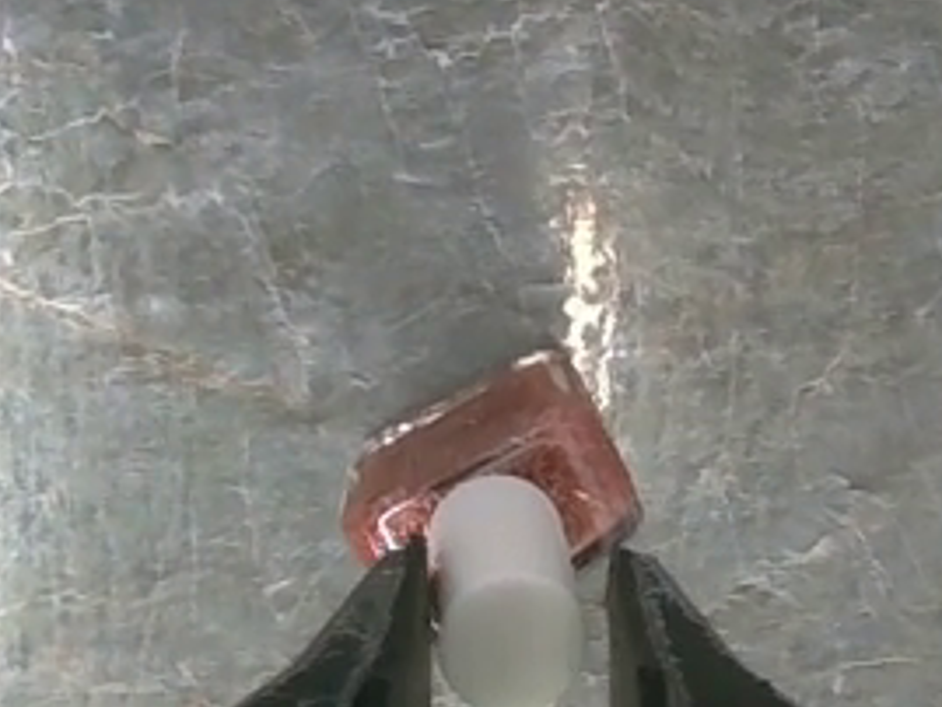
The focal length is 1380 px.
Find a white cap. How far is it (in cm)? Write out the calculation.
Location: (513, 635)
Edges: (440, 598), (573, 587)
Apparent span = √((573 - 440)² + (598 - 587)²) = 133 px
True span ≈ 1.3 cm
Distance = focal length × true span / apparent span = 1380 × 1.3 / 133 = 13.5 cm
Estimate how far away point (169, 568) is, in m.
0.200
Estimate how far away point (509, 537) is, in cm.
14.6
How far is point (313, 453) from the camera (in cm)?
19.8
